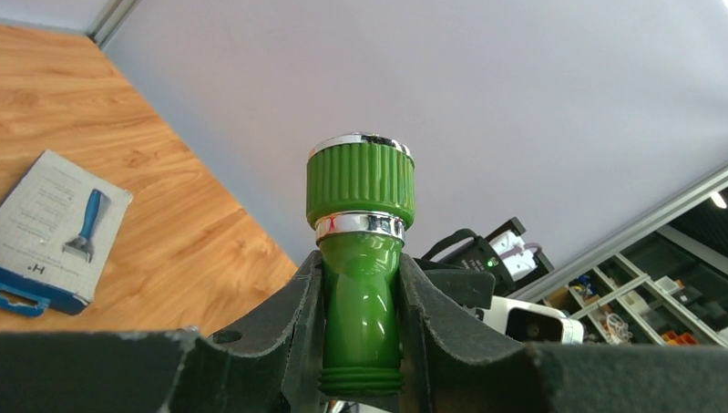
Q1. Please compute the straight-line distance between the surface at x=438, y=82 and the surface at x=637, y=76. Measure in m.
A1. 0.363 metres

Q2. Is the surface at x=438, y=82 at less than 1.9 metres from the camera? Return a boolean.
A2. true

Q3. Under 1.7 metres from the camera, the surface at x=637, y=76? Return a boolean.
A3. true

Q4. Could you figure out which of the surface at x=11, y=316 and the surface at x=666, y=146 is farther away?
A4. the surface at x=666, y=146

Q5. How far does the camera sit from the surface at x=173, y=127 in m?
A5. 0.870 metres

Q6. Range to the surface at x=629, y=188 in m?
A6. 0.783 metres

Q7. The surface at x=172, y=257 and the surface at x=629, y=188: distance in m?
A7. 0.852 metres

Q8. Depth to the surface at x=172, y=257, please. Measure in m.
A8. 0.592 metres

